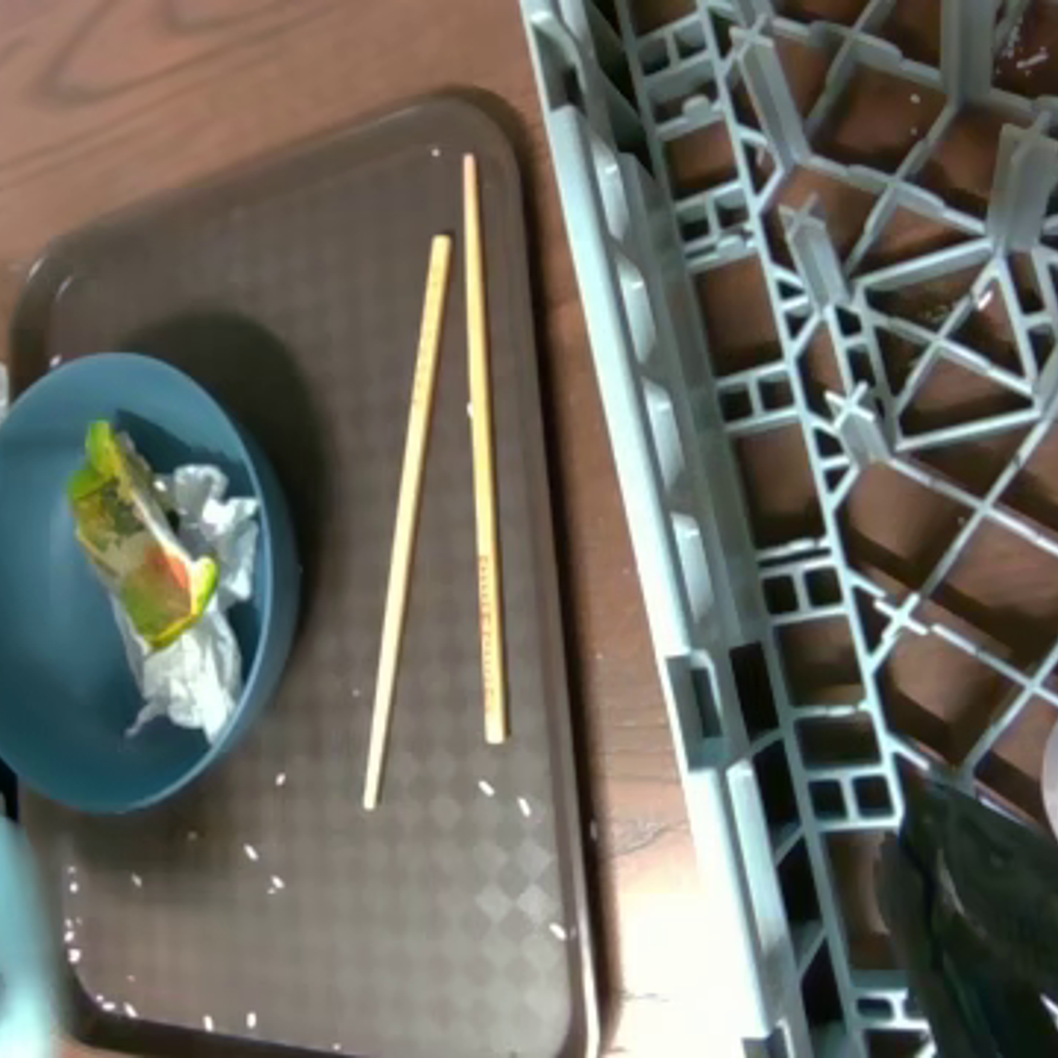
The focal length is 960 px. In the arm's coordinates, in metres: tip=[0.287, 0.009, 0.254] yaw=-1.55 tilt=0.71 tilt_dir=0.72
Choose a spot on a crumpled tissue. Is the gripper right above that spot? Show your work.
Crumpled tissue: pixel (192, 636)
Where the gripper would land: (790, 696)
Error right in the image ≈ -0.236 m
Error up in the image ≈ 0.016 m
Image right, in the arm's axes = (cos(yaw), sin(yaw)) = (cos(-1.55), sin(-1.55)) = (0.021, -1.000)
Image up, in the arm's axes = (-sin(yaw), cos(yaw)) = (1.000, 0.021)
Move = error right × image right + error up × image up = -0.236 × (0.021, -1.000) + 0.016 × (1.000, 0.021) = (0.011, 0.236) m
Target = tip + move = (0.287, 0.009) + (0.011, 0.236) = (0.298, 0.245) m
Distance to move = √(0.011² + 0.236²) = 0.236 m
Lined up (within 0.02 m)? 0.236 ≥ 0.02, so no
